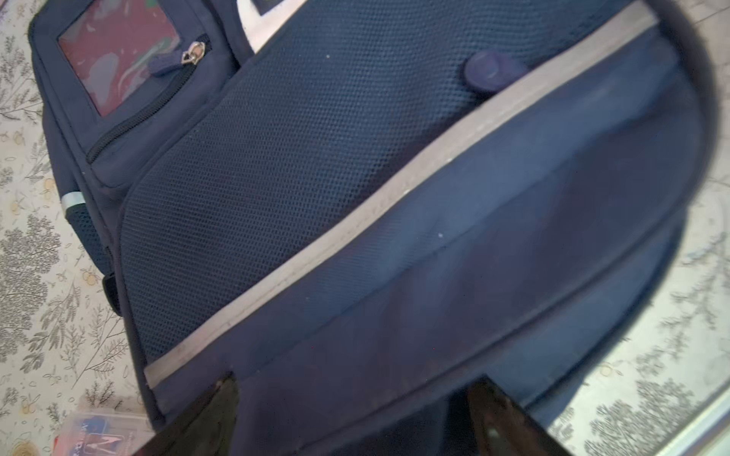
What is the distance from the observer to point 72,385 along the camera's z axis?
257 millimetres

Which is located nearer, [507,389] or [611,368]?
[507,389]

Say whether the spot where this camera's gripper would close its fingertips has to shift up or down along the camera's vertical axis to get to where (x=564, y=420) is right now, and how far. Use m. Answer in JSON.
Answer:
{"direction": "down", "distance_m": 0.077}

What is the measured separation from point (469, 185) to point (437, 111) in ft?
0.093

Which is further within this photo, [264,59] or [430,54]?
[264,59]

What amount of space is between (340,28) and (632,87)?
4.09 inches

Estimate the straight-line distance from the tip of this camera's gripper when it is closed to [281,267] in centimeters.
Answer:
5.2

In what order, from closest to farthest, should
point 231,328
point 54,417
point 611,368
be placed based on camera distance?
point 231,328 → point 611,368 → point 54,417

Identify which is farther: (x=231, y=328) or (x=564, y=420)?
(x=564, y=420)

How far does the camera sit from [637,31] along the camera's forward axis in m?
0.068

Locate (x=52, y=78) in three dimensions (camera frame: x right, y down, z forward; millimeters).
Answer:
(-228, -115, 193)

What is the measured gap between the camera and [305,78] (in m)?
0.117

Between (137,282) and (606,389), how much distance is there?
0.322 metres

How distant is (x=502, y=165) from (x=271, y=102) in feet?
0.339

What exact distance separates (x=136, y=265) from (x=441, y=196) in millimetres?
164

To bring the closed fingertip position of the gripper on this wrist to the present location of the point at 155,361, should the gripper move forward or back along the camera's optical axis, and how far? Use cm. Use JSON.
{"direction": "forward", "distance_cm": 3.3}

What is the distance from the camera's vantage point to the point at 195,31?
16.4 centimetres

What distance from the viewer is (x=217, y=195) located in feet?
0.419

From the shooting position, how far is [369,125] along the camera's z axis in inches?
4.05

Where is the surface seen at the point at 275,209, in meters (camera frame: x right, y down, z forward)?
(-0.036, -0.013, 0.116)

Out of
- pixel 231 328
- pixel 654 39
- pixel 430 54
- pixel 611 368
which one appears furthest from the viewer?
pixel 611 368

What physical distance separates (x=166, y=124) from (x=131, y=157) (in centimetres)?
3.3

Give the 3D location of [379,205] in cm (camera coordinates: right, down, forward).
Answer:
(0.9, -1.1, 9.3)

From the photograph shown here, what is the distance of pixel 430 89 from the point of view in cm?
9.1

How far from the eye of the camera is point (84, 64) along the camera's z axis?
0.620 ft

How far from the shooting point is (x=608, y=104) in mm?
72

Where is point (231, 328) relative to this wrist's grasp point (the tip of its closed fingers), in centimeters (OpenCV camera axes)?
(-5.5, -1.3, 2.2)
